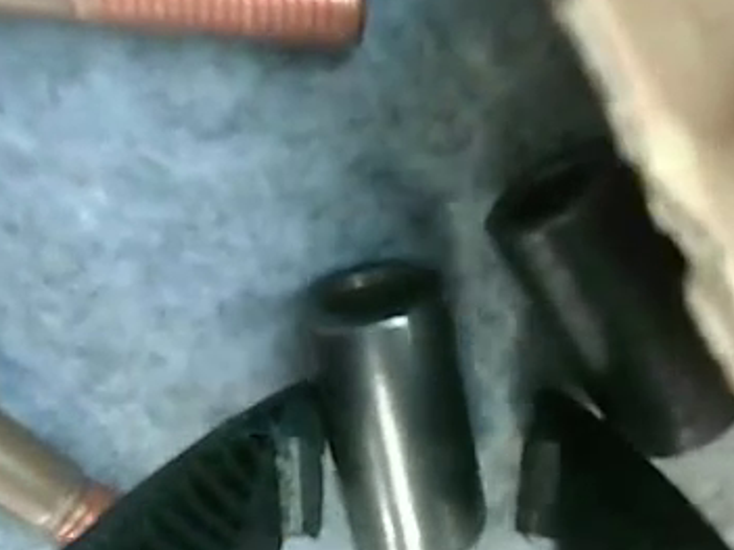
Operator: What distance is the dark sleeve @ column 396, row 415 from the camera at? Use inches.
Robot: 4
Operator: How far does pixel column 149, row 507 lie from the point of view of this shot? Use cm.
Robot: 10
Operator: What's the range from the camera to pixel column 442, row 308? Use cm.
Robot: 11
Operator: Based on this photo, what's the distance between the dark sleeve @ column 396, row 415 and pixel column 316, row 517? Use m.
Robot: 0.02
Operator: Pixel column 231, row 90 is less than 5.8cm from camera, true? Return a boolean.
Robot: False
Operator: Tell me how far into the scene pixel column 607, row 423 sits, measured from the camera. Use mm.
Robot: 115
